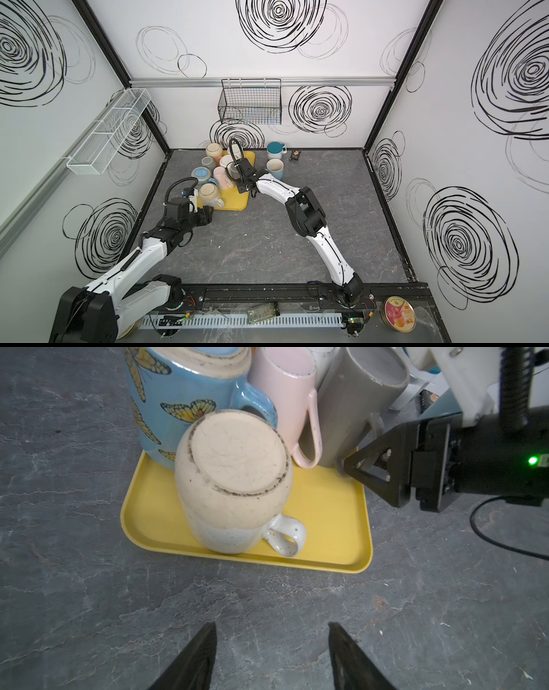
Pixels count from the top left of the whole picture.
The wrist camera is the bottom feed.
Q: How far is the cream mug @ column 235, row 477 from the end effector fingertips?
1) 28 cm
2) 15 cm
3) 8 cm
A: 3
